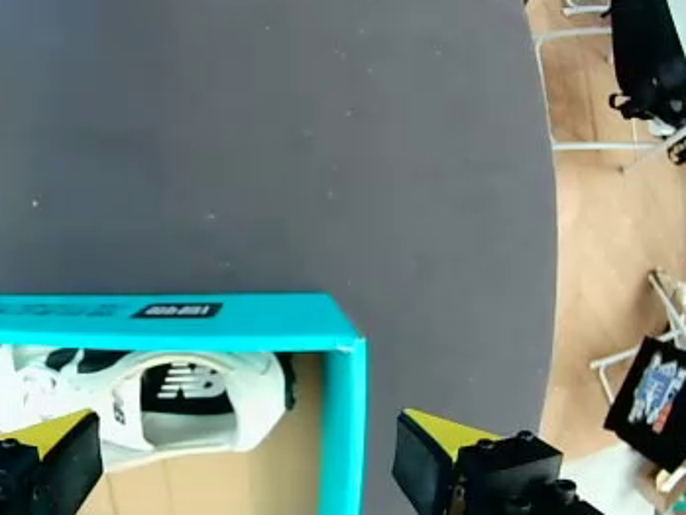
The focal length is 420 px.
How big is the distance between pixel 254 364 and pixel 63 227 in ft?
0.72

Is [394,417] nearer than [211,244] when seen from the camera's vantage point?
No

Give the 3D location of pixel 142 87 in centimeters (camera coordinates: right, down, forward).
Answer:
(-16.7, -15.1, 30.9)

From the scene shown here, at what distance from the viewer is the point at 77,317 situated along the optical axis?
228 mm

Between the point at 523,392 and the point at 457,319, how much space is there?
0.12 metres

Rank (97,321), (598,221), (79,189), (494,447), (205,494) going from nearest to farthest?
(494,447), (97,321), (79,189), (205,494), (598,221)

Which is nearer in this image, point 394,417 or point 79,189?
point 79,189

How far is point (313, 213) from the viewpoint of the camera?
0.34 m

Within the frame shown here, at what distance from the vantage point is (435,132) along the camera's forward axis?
35.2 cm

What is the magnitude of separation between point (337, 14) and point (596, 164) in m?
1.29

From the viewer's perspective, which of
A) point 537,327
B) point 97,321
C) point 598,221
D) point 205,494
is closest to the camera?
point 97,321

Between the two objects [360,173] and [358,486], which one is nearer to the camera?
[358,486]

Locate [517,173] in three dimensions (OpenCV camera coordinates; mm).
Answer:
(170, -77, 367)

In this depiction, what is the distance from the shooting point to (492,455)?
0.255ft

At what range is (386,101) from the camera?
34.3cm

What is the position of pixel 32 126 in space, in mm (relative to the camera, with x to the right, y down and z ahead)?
(-281, -126, 293)

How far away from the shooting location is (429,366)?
36.5 centimetres

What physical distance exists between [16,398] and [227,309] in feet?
0.61

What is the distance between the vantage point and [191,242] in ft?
1.07

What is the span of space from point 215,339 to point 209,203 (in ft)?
0.53

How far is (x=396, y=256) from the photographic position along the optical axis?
1.156 ft

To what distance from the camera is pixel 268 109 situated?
0.33 meters

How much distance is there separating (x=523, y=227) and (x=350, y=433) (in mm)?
261
